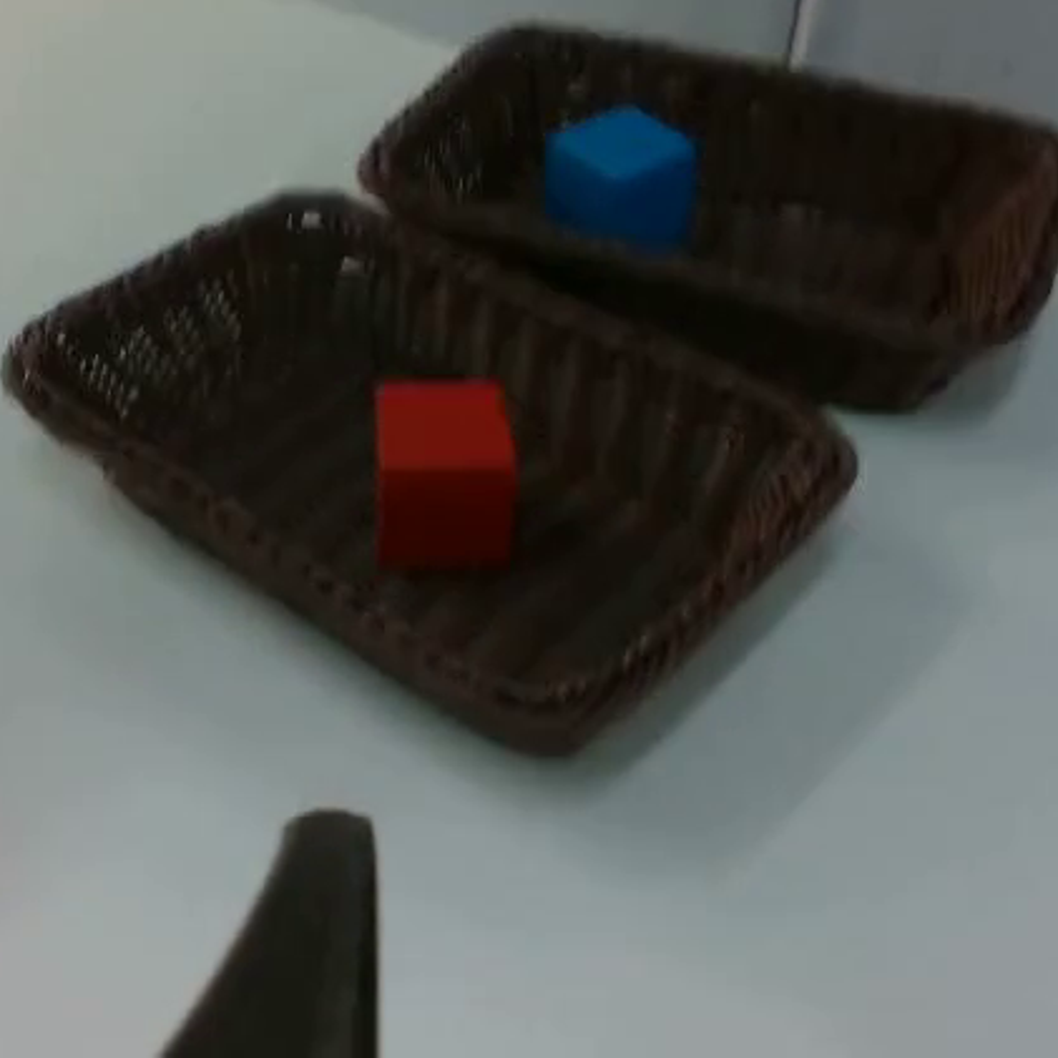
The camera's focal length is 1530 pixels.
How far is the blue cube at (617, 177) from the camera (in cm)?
69.3
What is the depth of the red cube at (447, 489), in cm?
57.6
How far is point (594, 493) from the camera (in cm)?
60.4
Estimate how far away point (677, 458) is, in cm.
59.0
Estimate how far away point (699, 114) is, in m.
0.76
